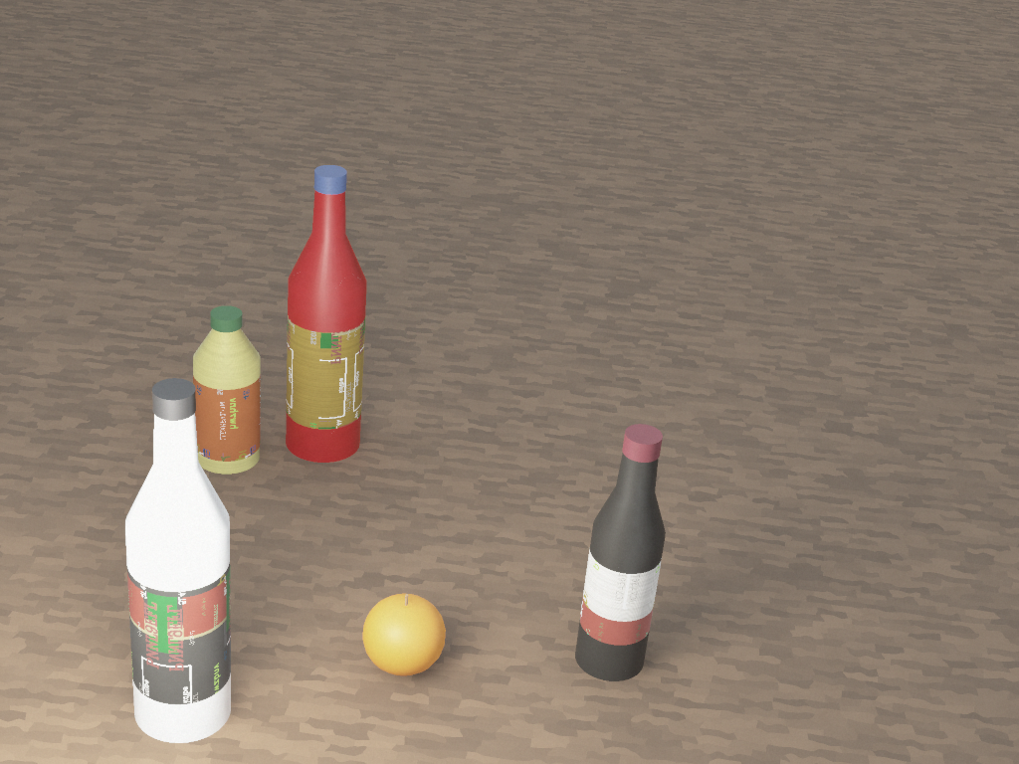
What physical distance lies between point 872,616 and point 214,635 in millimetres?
611

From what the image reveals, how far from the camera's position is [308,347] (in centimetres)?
150.2

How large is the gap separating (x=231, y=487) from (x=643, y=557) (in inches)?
18.17

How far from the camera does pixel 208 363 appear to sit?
1.48 metres

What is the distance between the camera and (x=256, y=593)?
138.2cm

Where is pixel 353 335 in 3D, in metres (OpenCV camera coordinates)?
(-0.151, -0.045, 1.508)

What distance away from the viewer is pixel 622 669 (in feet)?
4.32

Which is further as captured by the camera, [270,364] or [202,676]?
[270,364]

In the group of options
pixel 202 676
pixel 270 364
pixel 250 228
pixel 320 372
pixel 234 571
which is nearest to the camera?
pixel 202 676

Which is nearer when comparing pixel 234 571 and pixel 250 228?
pixel 234 571

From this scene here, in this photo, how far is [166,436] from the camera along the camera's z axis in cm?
109.9

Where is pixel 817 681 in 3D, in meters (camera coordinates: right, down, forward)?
(0.266, 0.259, 1.344)

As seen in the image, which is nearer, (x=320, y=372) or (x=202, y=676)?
(x=202, y=676)

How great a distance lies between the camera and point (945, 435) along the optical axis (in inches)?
67.66

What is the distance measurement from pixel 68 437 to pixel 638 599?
63.4 centimetres

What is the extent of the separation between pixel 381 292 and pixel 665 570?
60.0 centimetres

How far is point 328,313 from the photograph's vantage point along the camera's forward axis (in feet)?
4.86

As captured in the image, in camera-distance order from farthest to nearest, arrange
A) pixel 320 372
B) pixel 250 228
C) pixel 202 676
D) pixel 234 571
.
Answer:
pixel 250 228, pixel 320 372, pixel 234 571, pixel 202 676

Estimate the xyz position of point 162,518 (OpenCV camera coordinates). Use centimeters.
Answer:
(-25.0, 9.8, 111.9)

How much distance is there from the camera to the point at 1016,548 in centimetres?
154.2

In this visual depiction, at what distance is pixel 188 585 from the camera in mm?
1140

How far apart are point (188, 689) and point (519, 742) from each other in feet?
0.87

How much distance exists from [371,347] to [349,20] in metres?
1.18
